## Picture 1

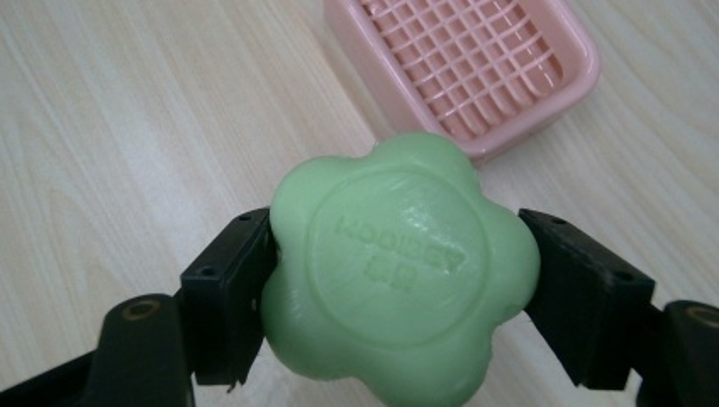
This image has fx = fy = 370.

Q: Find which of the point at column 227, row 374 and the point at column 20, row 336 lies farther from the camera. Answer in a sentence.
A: Between the point at column 227, row 374 and the point at column 20, row 336, the object deeper in the scene is the point at column 20, row 336.
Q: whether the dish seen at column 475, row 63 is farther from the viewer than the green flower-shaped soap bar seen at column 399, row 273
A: yes
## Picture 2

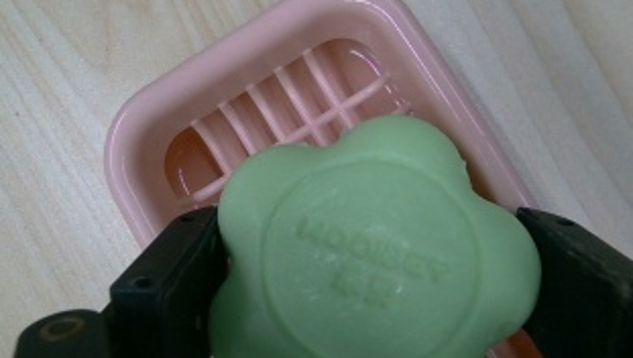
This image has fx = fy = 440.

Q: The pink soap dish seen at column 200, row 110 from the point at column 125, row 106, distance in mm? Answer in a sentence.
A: The distance from the pink soap dish seen at column 200, row 110 to the point at column 125, row 106 is 18 millimeters.
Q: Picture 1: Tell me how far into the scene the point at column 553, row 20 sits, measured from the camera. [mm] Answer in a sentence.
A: The distance between the camera and the point at column 553, row 20 comes out to 163 millimeters.
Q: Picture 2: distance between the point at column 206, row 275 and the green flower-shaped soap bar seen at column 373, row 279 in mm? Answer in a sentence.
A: In the real scene, the point at column 206, row 275 and the green flower-shaped soap bar seen at column 373, row 279 are separated by 31 millimeters, point to point.
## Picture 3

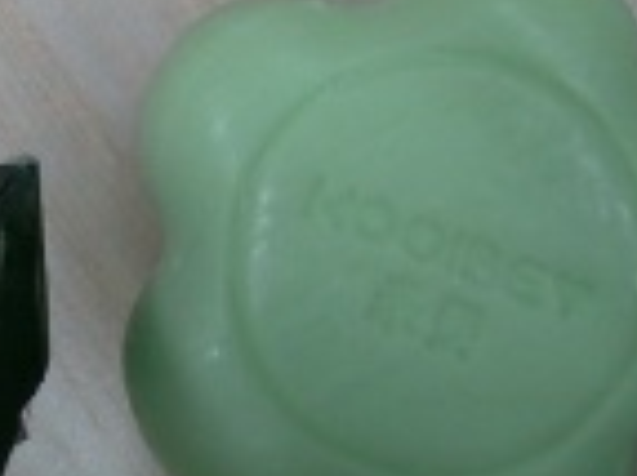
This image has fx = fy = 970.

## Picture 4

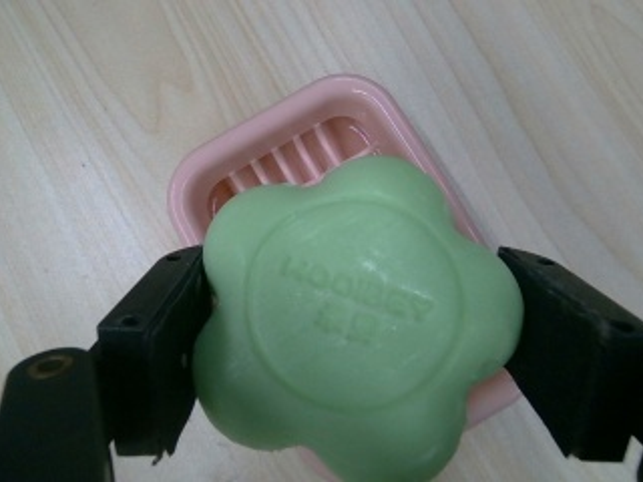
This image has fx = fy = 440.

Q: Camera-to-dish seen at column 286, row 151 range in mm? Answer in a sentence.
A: The camera sees the dish seen at column 286, row 151 at a depth of 158 millimeters.
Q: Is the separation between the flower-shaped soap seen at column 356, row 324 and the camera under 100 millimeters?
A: yes
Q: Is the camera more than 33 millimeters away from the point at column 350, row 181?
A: yes
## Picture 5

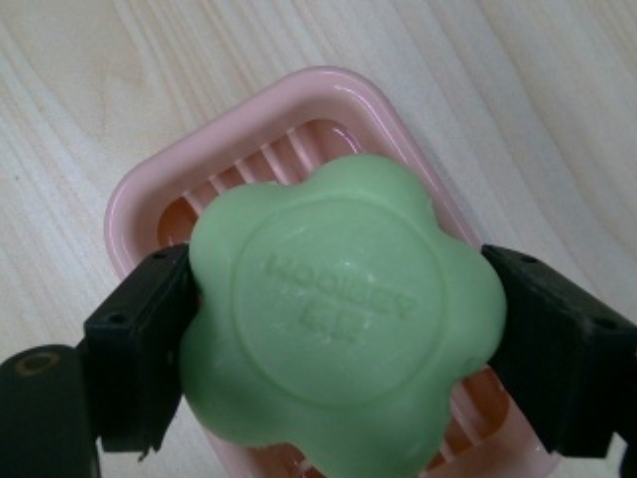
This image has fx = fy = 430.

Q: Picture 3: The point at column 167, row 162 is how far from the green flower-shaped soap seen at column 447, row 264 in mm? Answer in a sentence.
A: The point at column 167, row 162 lies at a distance from the green flower-shaped soap seen at column 447, row 264 of about 29 millimeters.
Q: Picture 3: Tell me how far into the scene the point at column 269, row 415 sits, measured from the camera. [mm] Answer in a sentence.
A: The photo places the point at column 269, row 415 at a depth of 91 millimeters.
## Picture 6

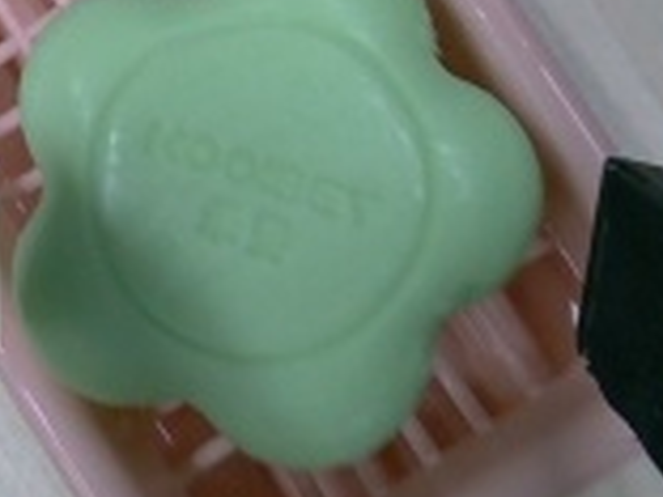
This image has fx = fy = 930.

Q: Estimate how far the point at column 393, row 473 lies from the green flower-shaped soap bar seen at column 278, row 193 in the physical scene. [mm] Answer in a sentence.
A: The 3D distance between the green flower-shaped soap bar seen at column 278, row 193 and the point at column 393, row 473 comes to 56 millimeters.
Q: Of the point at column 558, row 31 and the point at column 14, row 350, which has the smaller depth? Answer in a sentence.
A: Looking at the point at column 558, row 31 and the point at column 14, row 350, what sits nearer the lens is the point at column 14, row 350.
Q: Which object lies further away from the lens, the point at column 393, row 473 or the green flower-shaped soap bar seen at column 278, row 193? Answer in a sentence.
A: Between the point at column 393, row 473 and the green flower-shaped soap bar seen at column 278, row 193, the object deeper in the scene is the point at column 393, row 473.
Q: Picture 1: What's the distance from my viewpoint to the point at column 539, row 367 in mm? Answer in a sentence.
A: The scene depth at the point at column 539, row 367 is 171 millimeters.
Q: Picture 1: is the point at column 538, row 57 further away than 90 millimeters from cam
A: yes
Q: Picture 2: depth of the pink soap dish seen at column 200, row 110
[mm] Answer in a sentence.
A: The distance between the lens and the pink soap dish seen at column 200, row 110 is 114 millimeters.
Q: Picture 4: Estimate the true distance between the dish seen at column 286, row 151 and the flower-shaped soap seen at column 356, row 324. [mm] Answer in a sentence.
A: The dish seen at column 286, row 151 and the flower-shaped soap seen at column 356, row 324 are 100 millimeters apart.
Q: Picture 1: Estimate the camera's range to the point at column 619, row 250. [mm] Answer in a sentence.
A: The scene depth at the point at column 619, row 250 is 178 millimeters.
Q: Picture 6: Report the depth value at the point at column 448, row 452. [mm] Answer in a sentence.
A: In camera coordinates, the point at column 448, row 452 has a depth of 139 millimeters.
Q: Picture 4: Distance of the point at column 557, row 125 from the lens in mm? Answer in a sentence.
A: Measured from the camera, the point at column 557, row 125 is 177 millimeters away.
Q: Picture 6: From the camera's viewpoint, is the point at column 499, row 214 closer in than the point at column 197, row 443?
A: yes
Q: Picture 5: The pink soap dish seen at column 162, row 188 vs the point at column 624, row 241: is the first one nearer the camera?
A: yes
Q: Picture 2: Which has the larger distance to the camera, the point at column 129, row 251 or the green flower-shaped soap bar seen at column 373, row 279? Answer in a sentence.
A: Of the point at column 129, row 251 and the green flower-shaped soap bar seen at column 373, row 279, the more remote from the camera is the point at column 129, row 251.
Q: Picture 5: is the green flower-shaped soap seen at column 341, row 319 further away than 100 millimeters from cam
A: no
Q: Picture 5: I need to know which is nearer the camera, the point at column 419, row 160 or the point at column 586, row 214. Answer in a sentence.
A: Comparing the point at column 419, row 160 and the point at column 586, row 214, the smaller distance from the camera belongs to the point at column 419, row 160.
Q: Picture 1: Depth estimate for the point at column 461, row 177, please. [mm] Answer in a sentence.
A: From where the picture was taken, the point at column 461, row 177 is about 76 millimeters away.
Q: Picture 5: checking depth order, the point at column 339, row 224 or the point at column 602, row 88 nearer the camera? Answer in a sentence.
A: Of the point at column 339, row 224 and the point at column 602, row 88, the camera is closer to the point at column 339, row 224.
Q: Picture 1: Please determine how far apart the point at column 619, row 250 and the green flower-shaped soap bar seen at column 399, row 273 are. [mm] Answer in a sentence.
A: distance from the point at column 619, row 250 to the green flower-shaped soap bar seen at column 399, row 273 is roughly 161 millimeters
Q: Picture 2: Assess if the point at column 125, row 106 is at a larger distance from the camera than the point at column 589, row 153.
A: no
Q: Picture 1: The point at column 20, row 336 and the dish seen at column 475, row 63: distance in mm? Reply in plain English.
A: Straight-line distance, the point at column 20, row 336 to the dish seen at column 475, row 63: 252 millimeters.
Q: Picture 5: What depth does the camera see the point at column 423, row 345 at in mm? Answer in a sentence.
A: The photo places the point at column 423, row 345 at a depth of 72 millimeters.
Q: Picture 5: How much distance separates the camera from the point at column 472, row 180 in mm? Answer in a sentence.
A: The photo places the point at column 472, row 180 at a depth of 144 millimeters.
